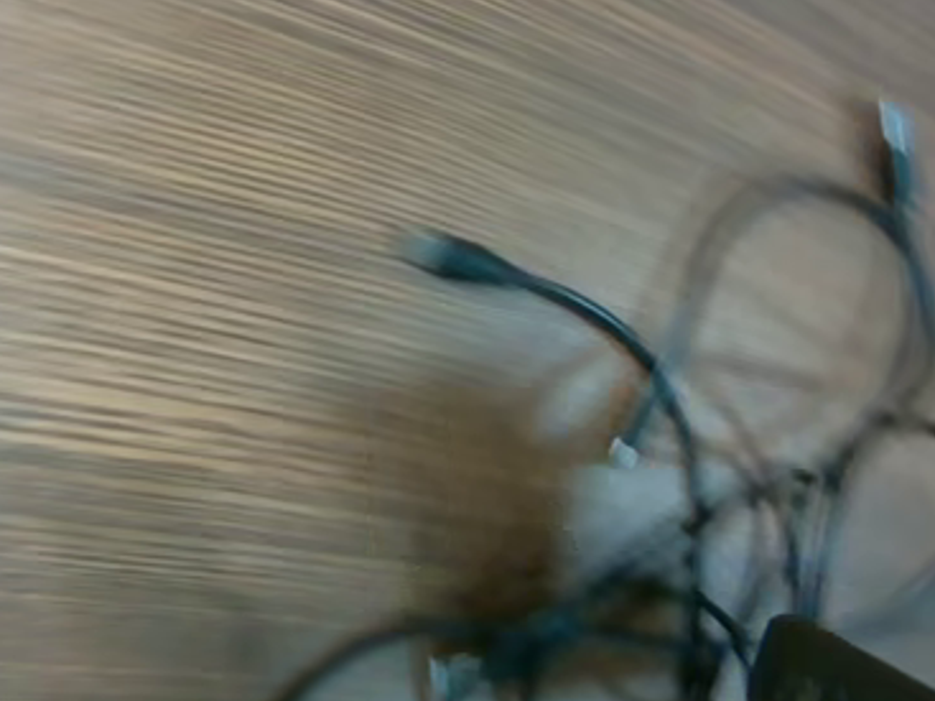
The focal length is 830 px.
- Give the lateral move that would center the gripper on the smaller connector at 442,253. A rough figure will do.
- 0.02m right
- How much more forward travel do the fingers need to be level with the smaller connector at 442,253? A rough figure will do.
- 0.13m
